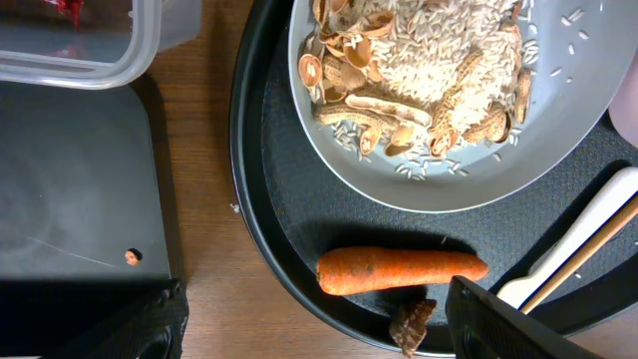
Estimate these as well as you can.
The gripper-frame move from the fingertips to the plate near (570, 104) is 15 cm right, 3 cm up and 13 cm forward.
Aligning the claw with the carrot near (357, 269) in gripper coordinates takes 3 cm right and 8 cm down.
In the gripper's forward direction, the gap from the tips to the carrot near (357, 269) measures 10 cm.
